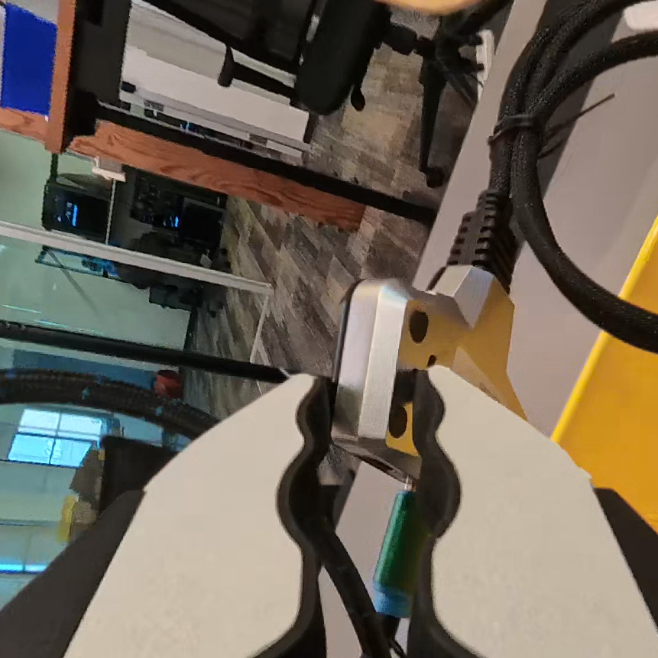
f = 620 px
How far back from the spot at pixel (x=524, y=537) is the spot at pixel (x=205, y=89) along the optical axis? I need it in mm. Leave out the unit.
3844
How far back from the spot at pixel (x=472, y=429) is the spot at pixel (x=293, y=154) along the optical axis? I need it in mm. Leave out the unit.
4161
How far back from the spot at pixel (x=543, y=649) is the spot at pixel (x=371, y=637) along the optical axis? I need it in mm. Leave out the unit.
75
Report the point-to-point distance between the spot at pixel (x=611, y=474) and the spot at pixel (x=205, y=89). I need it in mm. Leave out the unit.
3960
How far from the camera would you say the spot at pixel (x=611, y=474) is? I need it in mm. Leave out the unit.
321
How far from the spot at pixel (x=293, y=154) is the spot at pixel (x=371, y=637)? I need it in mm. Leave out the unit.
4290
